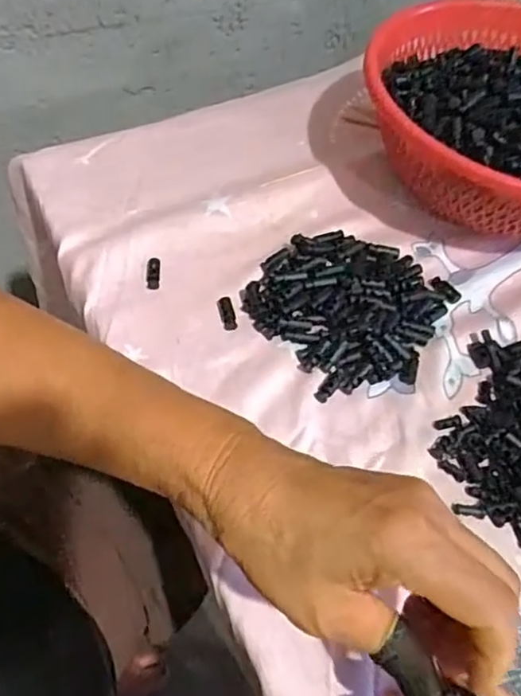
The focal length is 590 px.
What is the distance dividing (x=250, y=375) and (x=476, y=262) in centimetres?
21.4

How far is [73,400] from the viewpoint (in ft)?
0.899

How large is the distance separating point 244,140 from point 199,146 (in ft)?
0.135

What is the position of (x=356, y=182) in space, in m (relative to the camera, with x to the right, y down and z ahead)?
(0.085, -0.145, 0.518)

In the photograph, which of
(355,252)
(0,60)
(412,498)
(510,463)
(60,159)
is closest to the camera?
(412,498)

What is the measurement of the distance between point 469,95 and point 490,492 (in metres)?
0.289

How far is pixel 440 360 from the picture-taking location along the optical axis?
413 mm

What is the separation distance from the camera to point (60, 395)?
0.906 feet

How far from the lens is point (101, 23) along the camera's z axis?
0.707 meters

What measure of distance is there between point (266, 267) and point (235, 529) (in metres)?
0.241

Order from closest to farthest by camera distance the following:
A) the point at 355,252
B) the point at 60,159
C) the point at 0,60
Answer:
the point at 355,252, the point at 60,159, the point at 0,60

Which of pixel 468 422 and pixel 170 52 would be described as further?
pixel 170 52

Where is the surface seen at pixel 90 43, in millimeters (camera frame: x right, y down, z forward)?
(-209, -374, 720)

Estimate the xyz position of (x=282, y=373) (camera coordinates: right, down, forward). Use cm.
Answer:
(1.5, 1.7, 40.1)

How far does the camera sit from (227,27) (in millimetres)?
785

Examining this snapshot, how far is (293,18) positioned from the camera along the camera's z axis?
2.698 feet

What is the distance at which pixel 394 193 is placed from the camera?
50.8cm

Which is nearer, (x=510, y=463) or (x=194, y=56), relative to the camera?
(x=510, y=463)

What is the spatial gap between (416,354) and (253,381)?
11.6 cm

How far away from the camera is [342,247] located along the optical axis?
454 millimetres

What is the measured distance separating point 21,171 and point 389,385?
360 mm

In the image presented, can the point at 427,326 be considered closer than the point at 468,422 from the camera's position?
No

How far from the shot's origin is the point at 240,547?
0.799ft
